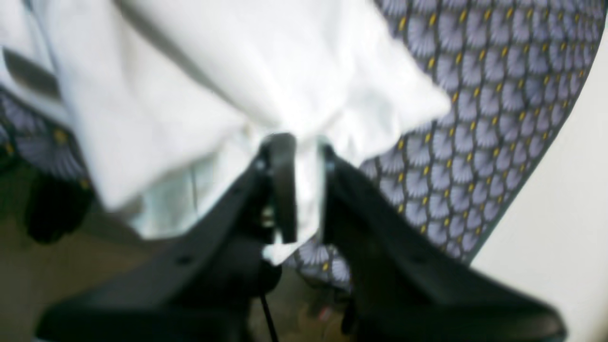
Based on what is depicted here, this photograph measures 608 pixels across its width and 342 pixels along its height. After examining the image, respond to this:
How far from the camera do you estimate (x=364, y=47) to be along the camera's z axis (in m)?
0.144

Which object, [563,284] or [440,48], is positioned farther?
[563,284]

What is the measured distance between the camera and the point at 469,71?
21.5 cm

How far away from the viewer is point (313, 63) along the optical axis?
0.445 feet

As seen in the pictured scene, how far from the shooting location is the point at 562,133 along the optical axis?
0.284 meters

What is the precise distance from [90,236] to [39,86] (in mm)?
890

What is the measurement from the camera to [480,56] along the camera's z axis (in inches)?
8.46

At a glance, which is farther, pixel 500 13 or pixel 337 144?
pixel 500 13

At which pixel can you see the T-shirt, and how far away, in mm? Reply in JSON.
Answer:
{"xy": [237, 71], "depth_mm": 123}

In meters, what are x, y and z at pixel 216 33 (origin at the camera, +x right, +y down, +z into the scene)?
(-0.040, -0.063, 0.118)

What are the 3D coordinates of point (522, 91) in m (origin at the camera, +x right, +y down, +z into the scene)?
(0.206, -0.076, 0.244)

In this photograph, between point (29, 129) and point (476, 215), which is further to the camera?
point (476, 215)

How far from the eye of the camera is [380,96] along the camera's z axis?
143mm

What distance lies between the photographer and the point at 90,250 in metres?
0.798

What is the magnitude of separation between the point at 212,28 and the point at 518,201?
0.342 meters

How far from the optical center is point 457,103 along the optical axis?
0.722 feet

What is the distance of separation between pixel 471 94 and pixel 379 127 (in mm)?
134
